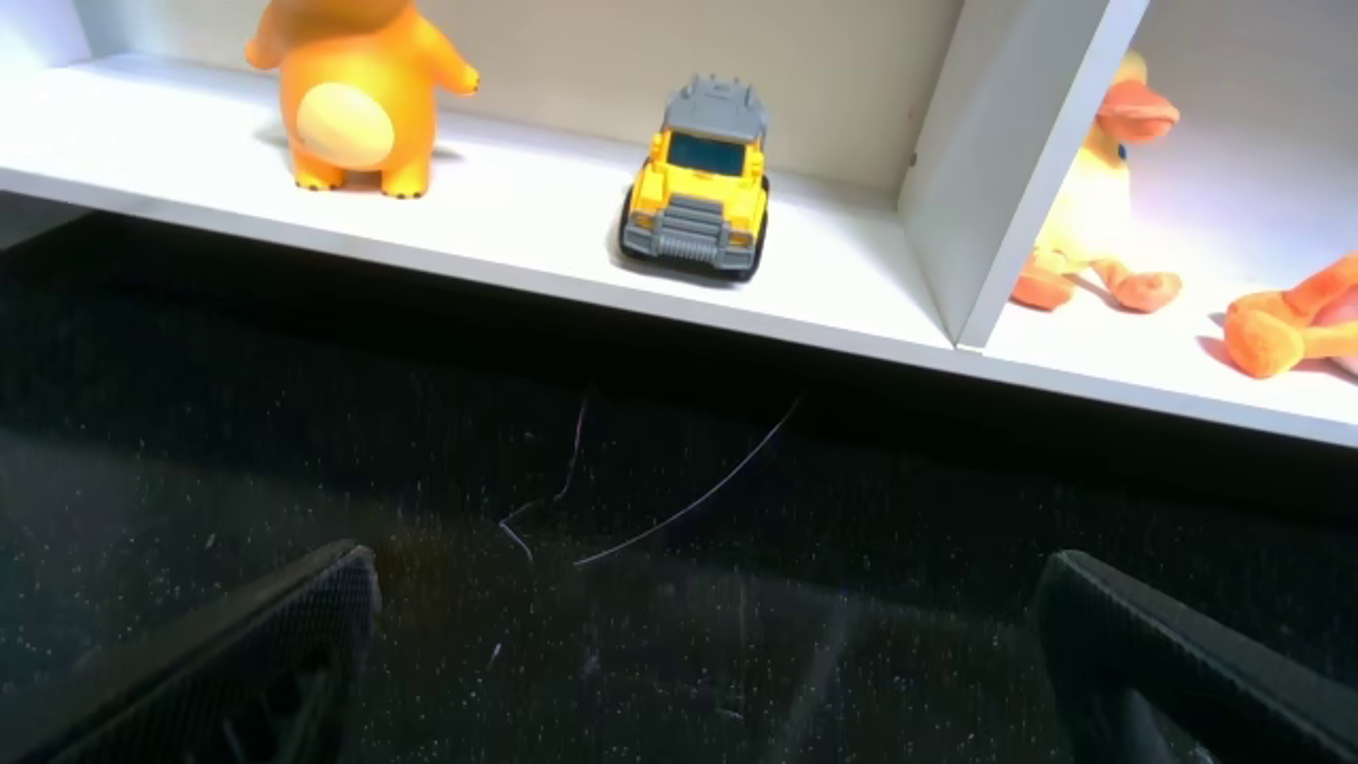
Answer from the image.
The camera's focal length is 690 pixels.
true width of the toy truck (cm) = 5.2
